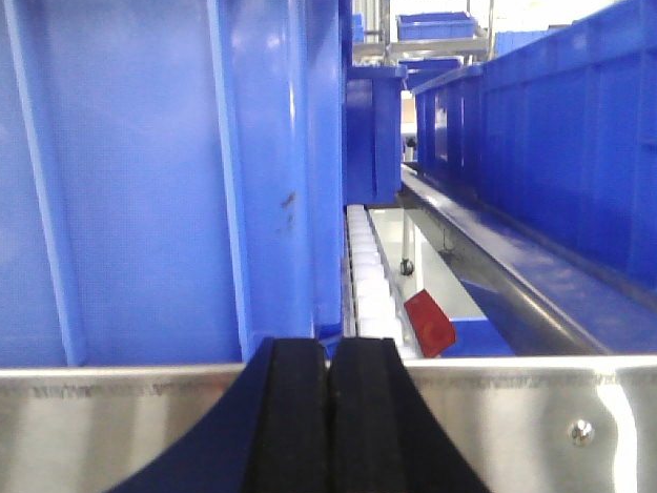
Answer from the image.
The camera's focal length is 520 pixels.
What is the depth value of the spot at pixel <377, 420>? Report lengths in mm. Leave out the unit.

82

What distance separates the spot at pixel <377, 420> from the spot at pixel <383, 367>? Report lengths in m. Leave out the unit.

0.017

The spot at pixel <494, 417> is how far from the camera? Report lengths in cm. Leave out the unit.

20.7

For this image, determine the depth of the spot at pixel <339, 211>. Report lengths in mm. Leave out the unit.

240

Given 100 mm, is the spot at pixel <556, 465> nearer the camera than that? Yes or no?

no

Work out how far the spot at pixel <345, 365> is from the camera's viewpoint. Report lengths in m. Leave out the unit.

0.098

